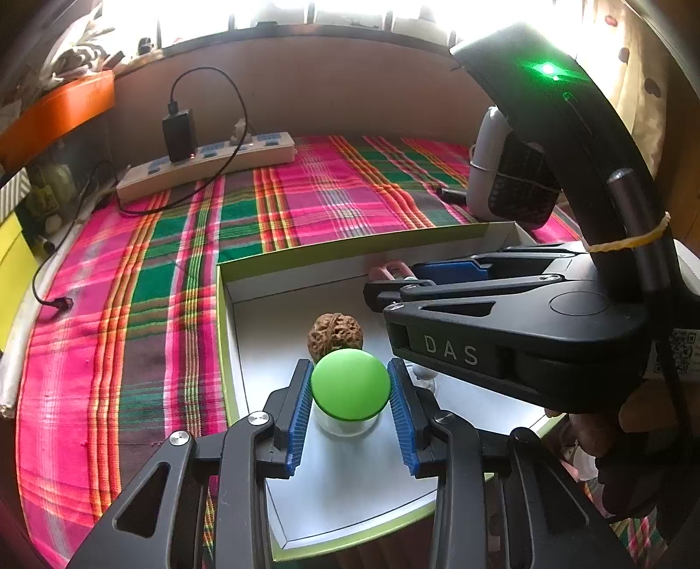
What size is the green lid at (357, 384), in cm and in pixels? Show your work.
True span ≈ 3.2 cm
Opposite edges: (311, 384), (390, 384)
Span in the image = 390 - 311 = 79 px
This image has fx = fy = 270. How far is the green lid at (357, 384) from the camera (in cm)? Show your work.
Depth = focal length · true span / span in the image = 270 · 3.2 / 79 = 10.9 cm
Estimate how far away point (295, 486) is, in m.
0.100
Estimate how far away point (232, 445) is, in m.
0.064
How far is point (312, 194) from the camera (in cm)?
26.3
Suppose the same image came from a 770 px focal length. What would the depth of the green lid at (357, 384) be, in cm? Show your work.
Depth = focal length · true span / span in the image = 770 · 3.2 / 79 = 31.2 cm
